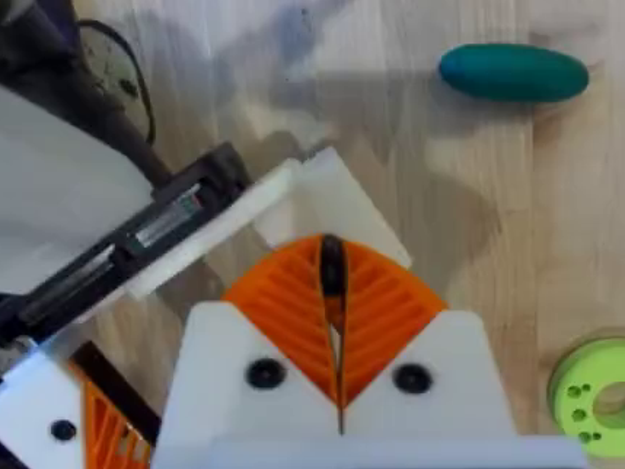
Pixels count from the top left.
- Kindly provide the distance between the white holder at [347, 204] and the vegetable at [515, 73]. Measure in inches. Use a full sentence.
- The vegetable at [515, 73] lies at a distance from the white holder at [347, 204] of about 7.1 in.
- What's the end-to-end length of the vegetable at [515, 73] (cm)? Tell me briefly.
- Lengthwise, the vegetable at [515, 73] comes in at around 8.9 cm.
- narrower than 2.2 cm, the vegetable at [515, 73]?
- No
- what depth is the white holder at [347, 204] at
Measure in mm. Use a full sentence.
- The distance between the lens and the white holder at [347, 204] is 194 mm.
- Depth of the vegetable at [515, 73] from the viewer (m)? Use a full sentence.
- The z-distance from the camera to the vegetable at [515, 73] is 0.315 m.
